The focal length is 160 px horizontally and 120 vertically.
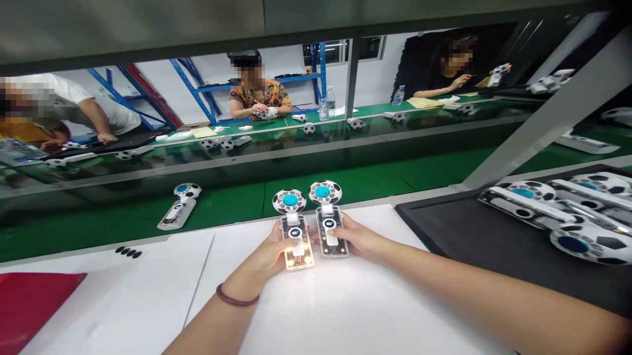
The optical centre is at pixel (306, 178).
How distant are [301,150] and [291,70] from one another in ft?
8.939

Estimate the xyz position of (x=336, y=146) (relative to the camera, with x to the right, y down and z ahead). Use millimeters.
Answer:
(145, -201, 745)

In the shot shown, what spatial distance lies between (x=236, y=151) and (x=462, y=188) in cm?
88.5

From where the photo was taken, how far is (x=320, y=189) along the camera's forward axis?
286 mm

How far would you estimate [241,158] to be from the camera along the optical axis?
26.49 inches

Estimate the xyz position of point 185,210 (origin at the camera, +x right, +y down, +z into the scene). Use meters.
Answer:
(-0.319, 0.113, 0.413)

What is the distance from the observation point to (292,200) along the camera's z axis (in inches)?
11.20

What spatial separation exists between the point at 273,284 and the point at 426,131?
0.940 metres

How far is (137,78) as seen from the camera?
2352mm

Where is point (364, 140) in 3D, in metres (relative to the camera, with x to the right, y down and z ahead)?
(0.283, -0.245, 0.748)

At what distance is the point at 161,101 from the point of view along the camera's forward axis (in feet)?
8.815

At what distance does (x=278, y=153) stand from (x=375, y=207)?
0.521 metres

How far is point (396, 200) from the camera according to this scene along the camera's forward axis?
377 mm

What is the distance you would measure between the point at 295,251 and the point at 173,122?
4.082m

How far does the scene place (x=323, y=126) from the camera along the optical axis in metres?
1.110

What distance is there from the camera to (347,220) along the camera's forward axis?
28.5 cm

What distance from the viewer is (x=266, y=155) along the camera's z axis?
703mm
